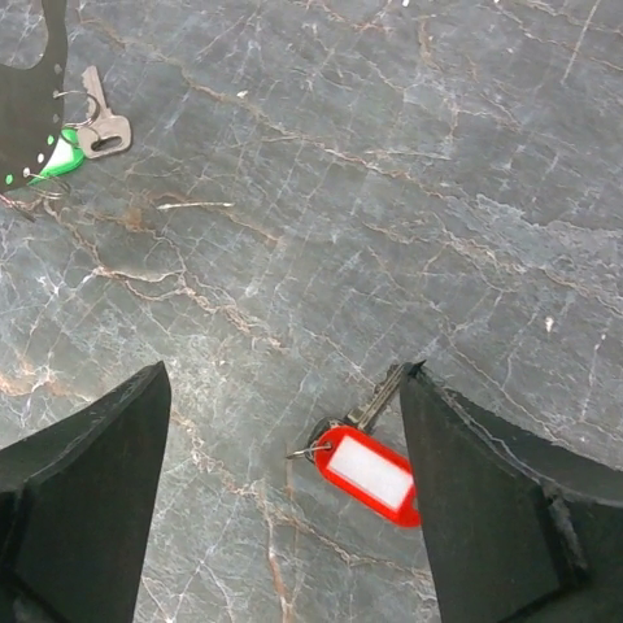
- fingertip plane to the silver key at (108,135): 149 millimetres
- the silver key at (108,135) lateral side: left
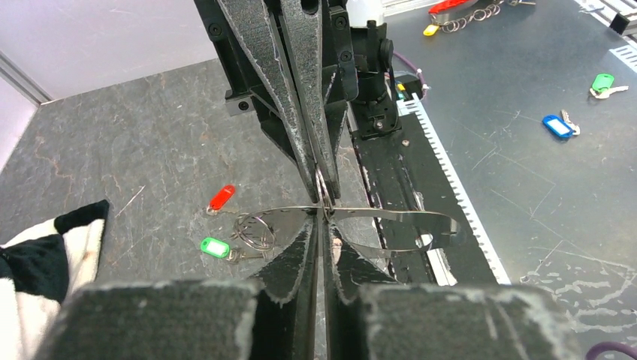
- fingertip plane to the red key at (221,196): 229 millimetres
- the red key at (221,196) lateral side: left
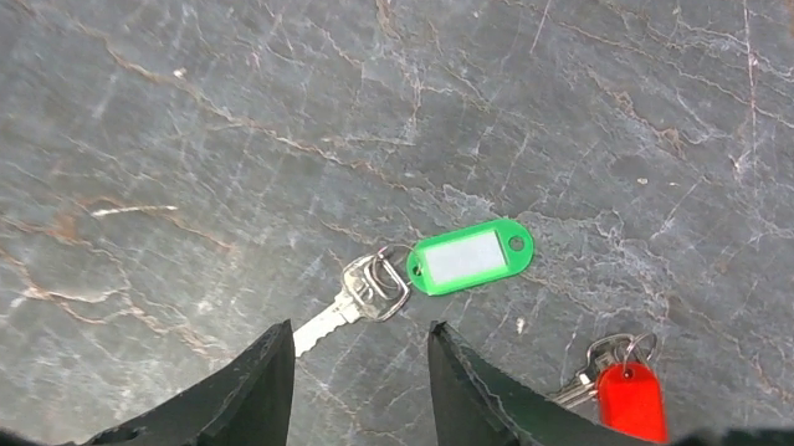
- fingertip plane to the tiny green-headed key at (480,254): 52 millimetres
- the red key at (626,384) lateral side: right
